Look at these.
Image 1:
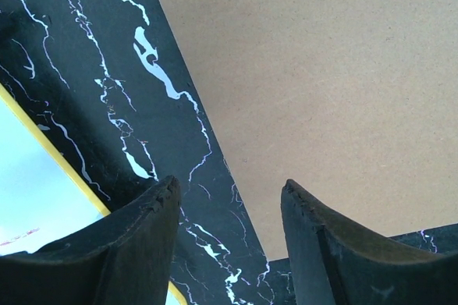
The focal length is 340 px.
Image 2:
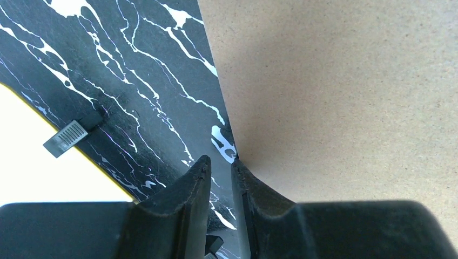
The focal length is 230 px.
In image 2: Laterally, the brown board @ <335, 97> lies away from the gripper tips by 4.8 centimeters to the right.
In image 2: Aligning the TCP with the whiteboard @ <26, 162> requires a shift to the left.
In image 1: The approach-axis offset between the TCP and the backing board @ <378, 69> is 8.8 centimeters.
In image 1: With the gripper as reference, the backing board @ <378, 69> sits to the right.
